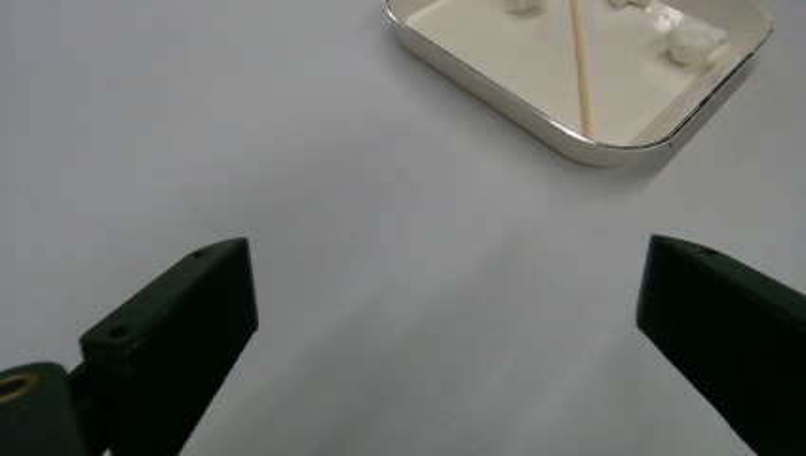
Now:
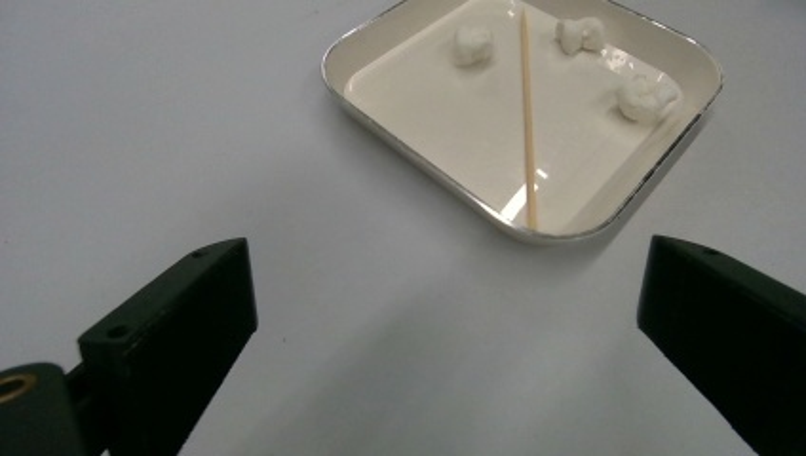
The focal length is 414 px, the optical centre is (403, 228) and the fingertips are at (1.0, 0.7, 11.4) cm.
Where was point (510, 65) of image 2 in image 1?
[560, 14]
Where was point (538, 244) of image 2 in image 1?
[593, 163]
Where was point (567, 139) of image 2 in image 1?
[618, 77]
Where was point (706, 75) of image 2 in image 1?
[755, 20]
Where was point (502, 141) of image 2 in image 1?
[556, 76]
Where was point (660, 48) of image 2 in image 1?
[707, 2]
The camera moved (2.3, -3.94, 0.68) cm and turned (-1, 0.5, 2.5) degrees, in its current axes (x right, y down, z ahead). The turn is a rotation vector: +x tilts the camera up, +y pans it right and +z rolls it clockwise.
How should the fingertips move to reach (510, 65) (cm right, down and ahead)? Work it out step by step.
Match in image 1: (560, 14)
Lens distortion: small
With the camera's turn undone = (560, 14) rotated by (1, -0.5, -2.5) degrees = (548, -1)
Parallax in y = -1 - 65 = -66 px
Pixels from centre = -1 - 228 = -229 px
Depth = (focal length · move down - pixels from centre · move ahead) / parallax = (414 · (-3.94) - (-229) · 0.68) / (-66) = (-1631.16 - (-155.72)) / (-66) = -1475.44 / (-66) = 22.4 cm
Right of the camera = (x - centre x) · depth / focal length = (510 - 403) · 22.4 / 414 = 5.8 cm
Down from the camera = (y - centre y) · depth / focal length = (65 - 228) · 22.4 / 414 = -8.8 cm
From the fingertips = (right, down, depth) - fingertips = (5.8, -8.8, 22.4) - (1.0, 0.7, 11.4) = (4.8, -9.5, 11.0) cm
Is that point where the fingertips would close? no
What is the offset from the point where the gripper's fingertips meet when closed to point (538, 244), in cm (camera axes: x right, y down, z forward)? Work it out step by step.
Match in image 1: (593, 163)
Lens distortion: small
With the camera's turn undone = (593, 163) rotated by (1, -0.5, -2.5) degrees = (586, 148)
Parallax in y = 148 - 244 = -96 px
Pixels from centre = 148 - 228 = -80 px
Depth = (focal length · move down - pixels from centre · move ahead) / parallax = (414 · (-3.94) - (-80) · 0.68) / (-96) = (-1631.16 - (-54.4)) / (-96) = -1576.76 / (-96) = 16.4 cm
Right of the camera = (x - centre x) · depth / focal length = (538 - 403) · 16.4 / 414 = 5.3 cm
Down from the camera = (y - centre y) · depth / focal length = (244 - 228) · 16.4 / 414 = 0.6 cm
From the fingertips = (right, down, depth) - fingertips = (5.3, 0.6, 16.4) - (1.0, 0.7, 11.4) = (4.3, -0.1, 5.0) cm
Is that point where the fingertips would close? no
